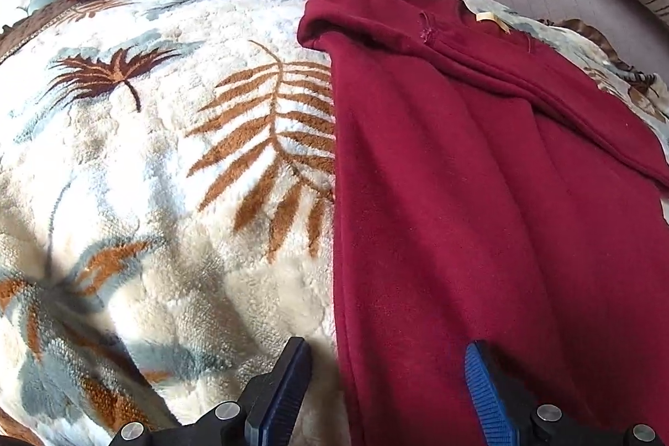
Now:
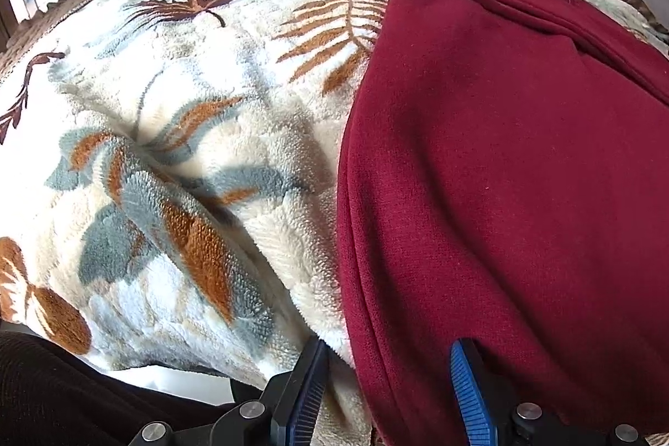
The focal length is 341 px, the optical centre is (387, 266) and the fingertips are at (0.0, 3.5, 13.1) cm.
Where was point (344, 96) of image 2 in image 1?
[259, 232]
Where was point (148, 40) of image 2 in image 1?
[61, 129]
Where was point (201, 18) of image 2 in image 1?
[119, 94]
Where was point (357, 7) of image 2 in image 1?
[287, 81]
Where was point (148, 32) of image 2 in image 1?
[62, 115]
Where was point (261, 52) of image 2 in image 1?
[172, 157]
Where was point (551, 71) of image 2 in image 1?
[505, 149]
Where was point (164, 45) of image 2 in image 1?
[74, 139]
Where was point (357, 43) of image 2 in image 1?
[276, 146]
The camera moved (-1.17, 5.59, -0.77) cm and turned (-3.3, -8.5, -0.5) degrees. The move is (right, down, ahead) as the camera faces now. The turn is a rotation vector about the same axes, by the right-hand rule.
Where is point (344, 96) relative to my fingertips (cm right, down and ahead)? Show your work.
In image 1: (259, 232)
Lens distortion: too large to triangulate
Depth by eye ≈ 13.9 cm
Right of the camera ≈ -1.9 cm
Down from the camera ≈ -7.6 cm
From the fingertips = (right, down, depth) - fingertips = (-1.9, -7.6, 13.9) - (0.0, 3.5, 13.1) = (-1.9, -11.1, 0.8) cm
Is that point where the fingertips would close? no
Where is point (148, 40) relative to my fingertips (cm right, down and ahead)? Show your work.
In image 1: (61, 129)
Lens distortion: too large to triangulate
Depth by eye ≈ 13.9 cm
Right of the camera ≈ -15.1 cm
Down from the camera ≈ -14.3 cm
From the fingertips = (right, down, depth) - fingertips = (-15.1, -14.3, 13.9) - (0.0, 3.5, 13.1) = (-15.1, -17.8, 0.8) cm
Is that point where the fingertips would close? no
